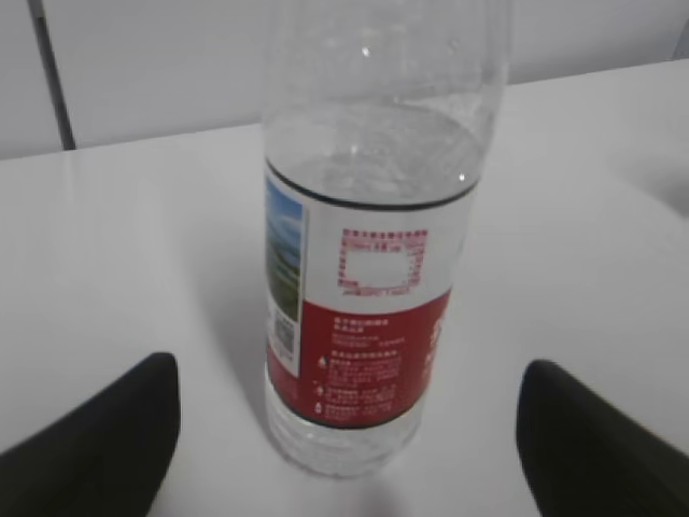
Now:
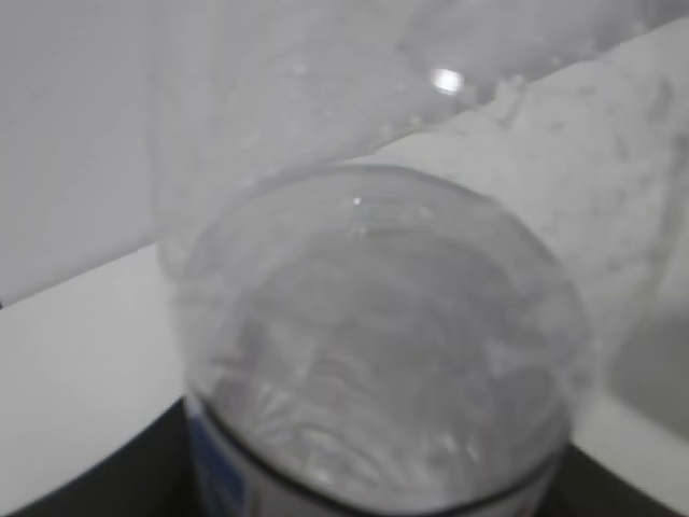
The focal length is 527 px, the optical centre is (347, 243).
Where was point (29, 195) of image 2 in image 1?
[92, 60]
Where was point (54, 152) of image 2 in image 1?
[122, 29]
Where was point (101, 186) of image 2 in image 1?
[153, 70]
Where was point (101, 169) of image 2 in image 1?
[157, 55]
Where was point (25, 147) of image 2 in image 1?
[100, 17]
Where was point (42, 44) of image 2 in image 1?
out of view
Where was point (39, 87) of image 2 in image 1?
out of view
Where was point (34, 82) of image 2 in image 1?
out of view
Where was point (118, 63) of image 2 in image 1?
out of view
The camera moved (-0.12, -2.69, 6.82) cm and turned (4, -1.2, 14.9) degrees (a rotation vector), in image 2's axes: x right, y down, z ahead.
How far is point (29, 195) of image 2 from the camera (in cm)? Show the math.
In image 1: (92, 60)
Lens distortion: small
Without the rotation = (92, 60) rotated by (-4, 1.2, -14.9) degrees = (77, 169)
Disparity in x = 77 - 29 = 48 px
Pixels from centre = 77 - 347 = -270 px
Depth = (focal length · move right - pixels from centre · move ahead) / disparity = (527 · (-0.12) - (-270) · 6.82) / 48 = (-63.24 - (-1841.4)) / 48 = 1778.16 / 48 = 37.0 cm
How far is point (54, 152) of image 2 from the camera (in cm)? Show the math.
In image 1: (122, 29)
Lens distortion: small
Without the rotation = (122, 29) rotated by (-4, 1.2, -14.9) degrees = (98, 133)
Disparity in x = 98 - 54 = 44 px
Pixels from centre = 98 - 347 = -249 px
Depth = (focal length · move right - pixels from centre · move ahead) / disparity = (527 · (-0.12) - (-249) · 6.82) / 44 = (-63.24 - (-1698.18)) / 44 = 1634.94 / 44 = 37.2 cm
